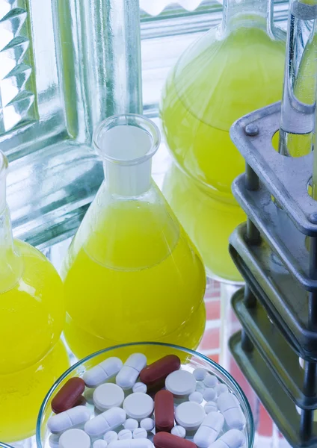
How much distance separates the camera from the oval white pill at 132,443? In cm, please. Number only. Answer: 61.8
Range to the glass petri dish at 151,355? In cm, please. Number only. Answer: 66.4
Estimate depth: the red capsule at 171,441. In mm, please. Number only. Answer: 618
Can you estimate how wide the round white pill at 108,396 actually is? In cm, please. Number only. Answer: 1.4
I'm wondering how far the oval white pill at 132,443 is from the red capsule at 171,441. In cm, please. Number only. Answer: 1.7
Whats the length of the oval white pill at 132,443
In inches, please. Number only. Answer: 0.7
